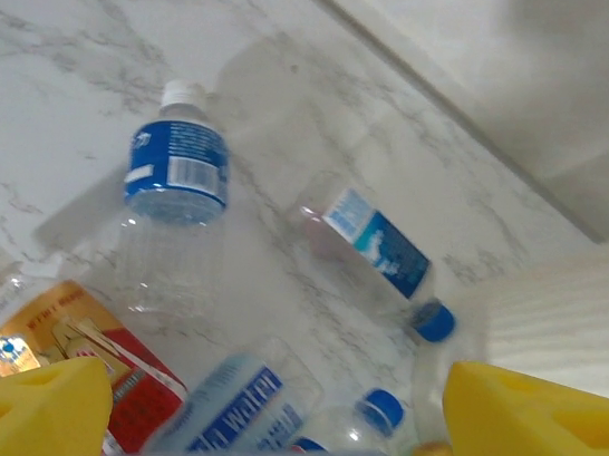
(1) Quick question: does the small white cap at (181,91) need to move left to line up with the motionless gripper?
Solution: no
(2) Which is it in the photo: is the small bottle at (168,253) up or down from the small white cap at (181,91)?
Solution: down
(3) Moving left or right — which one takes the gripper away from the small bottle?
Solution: right
